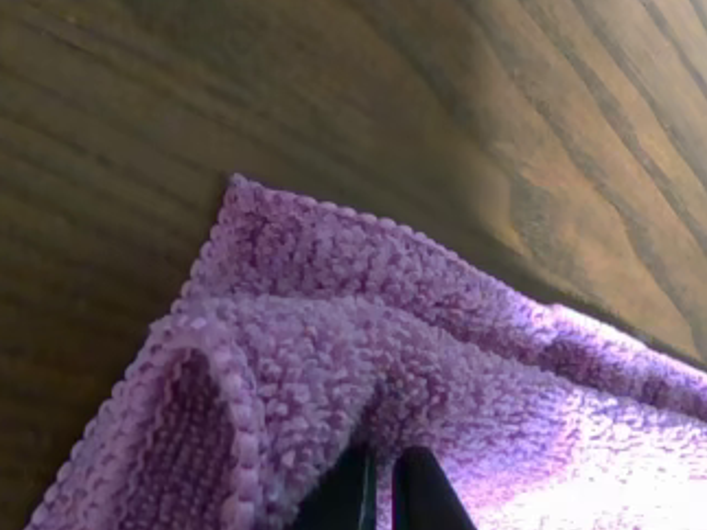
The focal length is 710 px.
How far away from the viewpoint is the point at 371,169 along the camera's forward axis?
4.50 inches

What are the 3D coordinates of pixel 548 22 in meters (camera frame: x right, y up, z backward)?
(0.038, 0.047, -0.134)

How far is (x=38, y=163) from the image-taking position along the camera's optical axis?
0.275 feet

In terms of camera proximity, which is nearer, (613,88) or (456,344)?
(456,344)

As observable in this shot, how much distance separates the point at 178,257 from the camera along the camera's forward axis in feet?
0.32

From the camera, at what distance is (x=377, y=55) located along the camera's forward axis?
111mm

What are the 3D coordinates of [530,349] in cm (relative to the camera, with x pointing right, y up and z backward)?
(3.6, -1.7, -14.4)

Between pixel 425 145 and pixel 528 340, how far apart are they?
0.05 metres

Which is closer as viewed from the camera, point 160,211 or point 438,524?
point 438,524

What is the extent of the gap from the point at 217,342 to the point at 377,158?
0.04 meters

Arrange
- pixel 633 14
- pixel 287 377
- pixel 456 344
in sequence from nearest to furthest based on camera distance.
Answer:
pixel 287 377 < pixel 456 344 < pixel 633 14

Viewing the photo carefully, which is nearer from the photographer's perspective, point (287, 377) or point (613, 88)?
point (287, 377)

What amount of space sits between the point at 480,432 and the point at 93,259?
7.1cm

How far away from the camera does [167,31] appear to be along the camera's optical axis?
9.0 centimetres

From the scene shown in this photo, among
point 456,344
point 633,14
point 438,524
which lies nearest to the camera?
point 438,524

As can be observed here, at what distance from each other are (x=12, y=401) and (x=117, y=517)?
19 mm

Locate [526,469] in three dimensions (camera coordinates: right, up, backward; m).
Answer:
(0.034, -0.040, -0.140)

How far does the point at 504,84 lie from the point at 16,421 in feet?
0.32

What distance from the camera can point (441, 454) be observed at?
0.12 meters

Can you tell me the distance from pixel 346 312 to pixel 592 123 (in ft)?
0.25

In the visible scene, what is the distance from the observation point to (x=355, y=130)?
0.11 metres

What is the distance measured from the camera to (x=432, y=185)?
0.404 feet

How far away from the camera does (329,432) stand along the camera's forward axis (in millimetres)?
95
